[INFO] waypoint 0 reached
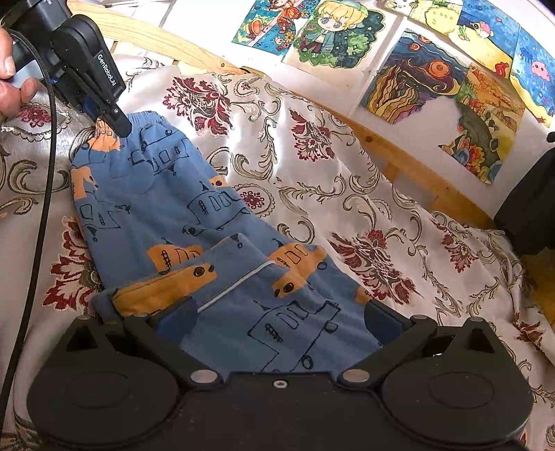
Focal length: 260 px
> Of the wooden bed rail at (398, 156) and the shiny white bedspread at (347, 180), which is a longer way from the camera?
wooden bed rail
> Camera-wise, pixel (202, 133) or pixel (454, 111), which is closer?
pixel (202, 133)
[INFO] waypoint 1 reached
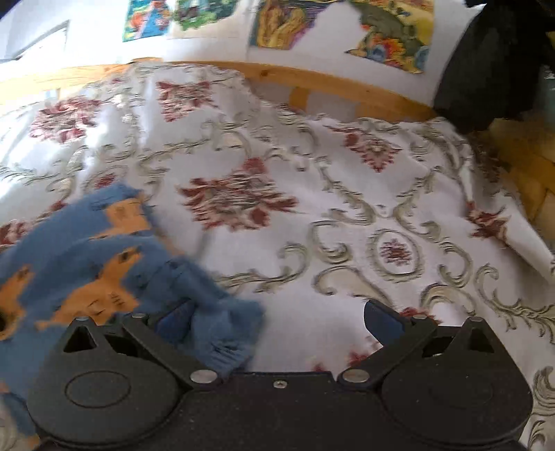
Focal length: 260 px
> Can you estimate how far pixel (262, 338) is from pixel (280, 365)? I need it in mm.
23
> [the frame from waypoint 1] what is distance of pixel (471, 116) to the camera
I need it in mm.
361
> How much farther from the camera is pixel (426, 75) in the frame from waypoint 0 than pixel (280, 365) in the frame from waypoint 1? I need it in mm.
498
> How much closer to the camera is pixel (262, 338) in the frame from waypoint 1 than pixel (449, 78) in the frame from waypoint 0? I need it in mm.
456
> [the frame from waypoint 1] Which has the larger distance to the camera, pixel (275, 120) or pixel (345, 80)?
pixel (345, 80)
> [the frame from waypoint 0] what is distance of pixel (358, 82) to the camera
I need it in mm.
726
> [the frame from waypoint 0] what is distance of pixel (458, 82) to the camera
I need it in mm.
609
